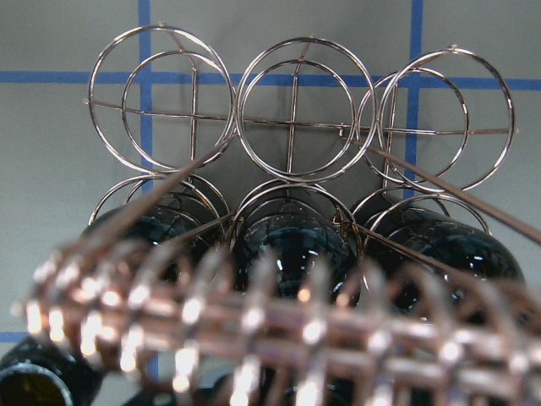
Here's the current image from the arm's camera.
### Please report the distance between the lens and the surface at (117, 121). (in cm)
About 34.3cm

### The surface at (418, 251) to the surface at (104, 339), how far, in cm?
About 15.2cm

### Judging by depth only, is the surface at (425, 168) nearer to the viewer than the surface at (418, 251)?
No

### How far away from the viewer does the surface at (104, 339) sit, in cm?
About 11.6cm

### Of the surface at (422, 169) and the surface at (154, 260), which has the smaller depth?
The surface at (154, 260)

### How far away from the viewer does the surface at (360, 167) sit, in cm?
About 35.0cm

### How far do you reckon the surface at (154, 260) is from the surface at (360, 167), in cm?
About 23.4cm

### I want to know how far the surface at (425, 168) is from the surface at (422, 169). (in cm)
About 0.4cm

